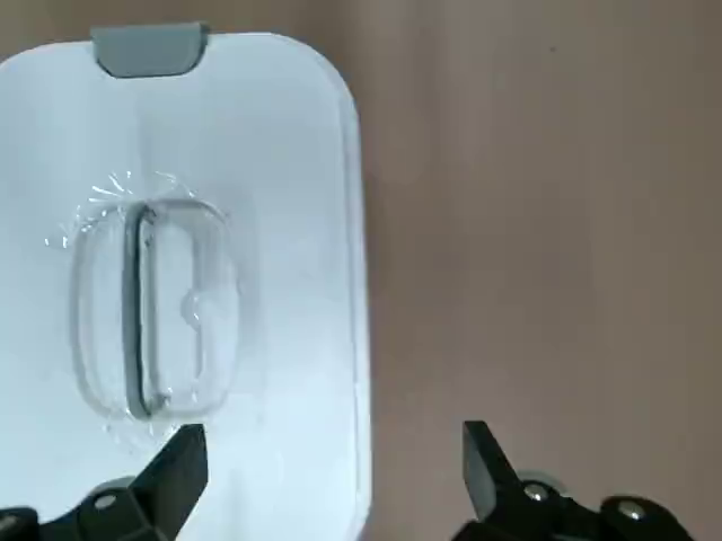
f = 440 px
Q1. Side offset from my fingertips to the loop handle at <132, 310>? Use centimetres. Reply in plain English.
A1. Maybe 12.3 cm left.

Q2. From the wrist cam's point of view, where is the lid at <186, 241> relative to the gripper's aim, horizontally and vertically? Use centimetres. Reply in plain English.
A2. Roughly 9.6 cm left and 6.1 cm up.

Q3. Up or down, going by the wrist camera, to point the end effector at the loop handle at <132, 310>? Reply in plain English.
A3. Up.

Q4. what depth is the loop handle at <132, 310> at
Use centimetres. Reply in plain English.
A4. Approximately 24.7 cm.

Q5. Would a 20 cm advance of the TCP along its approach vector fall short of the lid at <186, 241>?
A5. Nope

